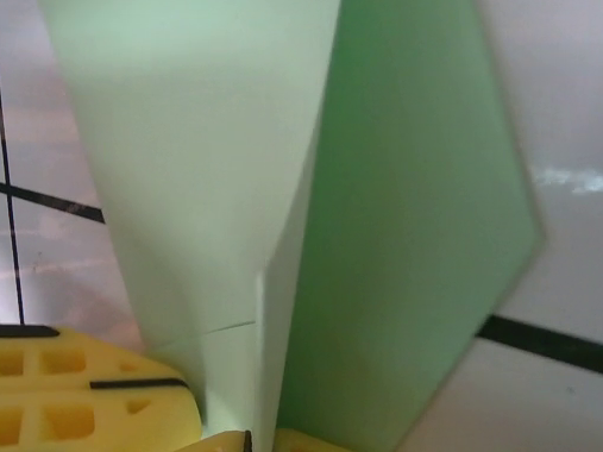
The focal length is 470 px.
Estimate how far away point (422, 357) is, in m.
0.073
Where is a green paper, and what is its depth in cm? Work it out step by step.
Location: (421, 227)
Edges: (309, 207), (535, 240)
Apparent span = sqrt((535 - 309)^2 + (240 - 207)^2) = 228 px
Actual span ≈ 3.4 cm
Distance = focal length * actual span / apparent span = 470 * 3.4 / 228 = 7.0 cm
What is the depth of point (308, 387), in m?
0.090
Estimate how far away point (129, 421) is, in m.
0.094
